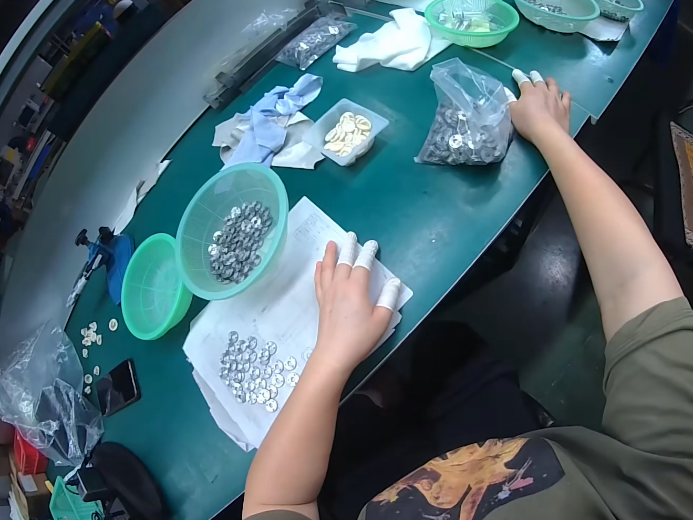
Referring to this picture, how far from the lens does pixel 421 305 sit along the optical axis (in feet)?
1.179

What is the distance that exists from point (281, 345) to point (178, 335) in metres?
0.193

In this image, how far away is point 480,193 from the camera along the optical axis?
0.377 m

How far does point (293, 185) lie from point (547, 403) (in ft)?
3.359

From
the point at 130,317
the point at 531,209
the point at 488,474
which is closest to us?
the point at 488,474

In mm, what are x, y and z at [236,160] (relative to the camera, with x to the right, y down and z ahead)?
(-188, -170, 513)

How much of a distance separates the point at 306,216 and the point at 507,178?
0.896ft

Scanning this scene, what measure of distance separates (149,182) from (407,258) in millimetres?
572

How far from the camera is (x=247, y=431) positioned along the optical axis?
37.6 centimetres

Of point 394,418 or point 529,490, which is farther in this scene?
point 394,418

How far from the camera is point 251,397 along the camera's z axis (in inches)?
15.32

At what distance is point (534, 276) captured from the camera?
3.292 feet

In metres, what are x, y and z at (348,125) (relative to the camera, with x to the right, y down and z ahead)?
(0.001, -0.196, 0.443)

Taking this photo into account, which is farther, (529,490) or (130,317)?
(130,317)

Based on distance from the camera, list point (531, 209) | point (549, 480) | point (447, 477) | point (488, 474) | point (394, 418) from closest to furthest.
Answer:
point (549, 480)
point (488, 474)
point (447, 477)
point (394, 418)
point (531, 209)

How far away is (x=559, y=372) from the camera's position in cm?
87.8

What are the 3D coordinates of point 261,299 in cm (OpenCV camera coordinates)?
(-11.5, 5.2, 42.4)

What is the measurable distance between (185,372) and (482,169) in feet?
1.690

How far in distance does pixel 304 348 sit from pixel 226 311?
13.7cm

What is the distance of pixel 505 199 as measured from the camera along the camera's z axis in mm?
368

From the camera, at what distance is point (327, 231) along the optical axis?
1.381 feet

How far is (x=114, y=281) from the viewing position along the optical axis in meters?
0.529

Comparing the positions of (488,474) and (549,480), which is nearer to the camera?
(549,480)
